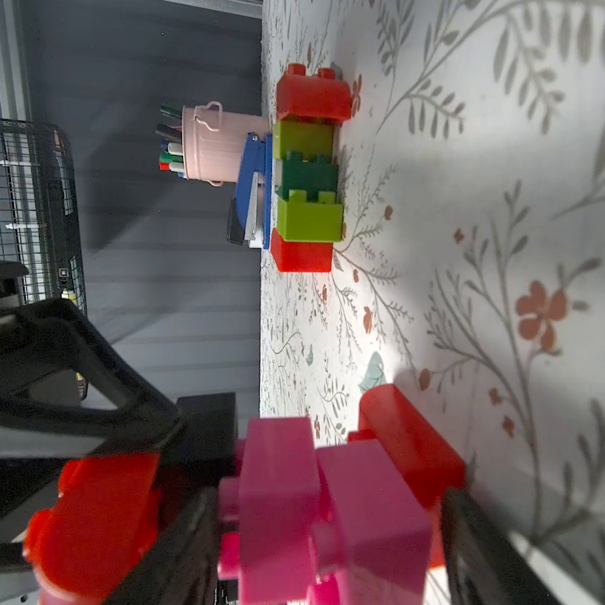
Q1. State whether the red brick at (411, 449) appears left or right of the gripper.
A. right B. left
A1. A

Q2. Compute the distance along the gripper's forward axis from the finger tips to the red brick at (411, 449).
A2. 14 mm

